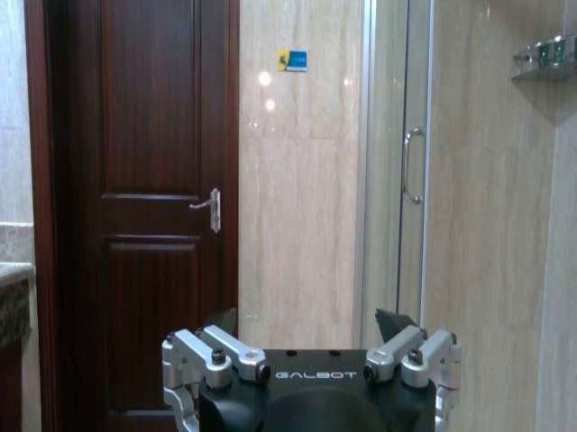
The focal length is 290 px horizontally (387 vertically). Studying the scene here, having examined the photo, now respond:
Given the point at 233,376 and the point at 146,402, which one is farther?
the point at 146,402

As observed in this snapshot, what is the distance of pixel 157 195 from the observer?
132.2cm

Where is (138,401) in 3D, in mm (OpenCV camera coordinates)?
(-723, 642, 1358)

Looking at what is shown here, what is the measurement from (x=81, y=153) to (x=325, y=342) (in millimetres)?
1251

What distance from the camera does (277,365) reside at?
0.450 ft

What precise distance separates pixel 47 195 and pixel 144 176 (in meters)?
0.36

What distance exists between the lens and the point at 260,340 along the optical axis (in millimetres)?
1267

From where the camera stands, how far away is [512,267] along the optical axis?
1371 mm

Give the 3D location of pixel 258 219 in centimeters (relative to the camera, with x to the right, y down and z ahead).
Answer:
(-14.7, -0.1, 125.8)

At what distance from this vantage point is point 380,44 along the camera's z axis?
4.076ft

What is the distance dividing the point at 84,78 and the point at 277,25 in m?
0.87

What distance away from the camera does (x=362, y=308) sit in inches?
50.65

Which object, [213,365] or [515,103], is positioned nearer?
[213,365]

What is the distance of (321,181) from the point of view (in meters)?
1.27

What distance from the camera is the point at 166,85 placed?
130.8 cm

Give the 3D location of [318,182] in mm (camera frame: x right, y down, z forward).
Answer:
(113, -121, 1272)

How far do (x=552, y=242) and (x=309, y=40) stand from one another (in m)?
1.31

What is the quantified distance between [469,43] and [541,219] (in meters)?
0.70

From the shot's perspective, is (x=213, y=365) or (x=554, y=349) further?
(x=554, y=349)

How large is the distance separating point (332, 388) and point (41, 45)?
1.56m

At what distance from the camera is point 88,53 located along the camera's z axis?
1279mm
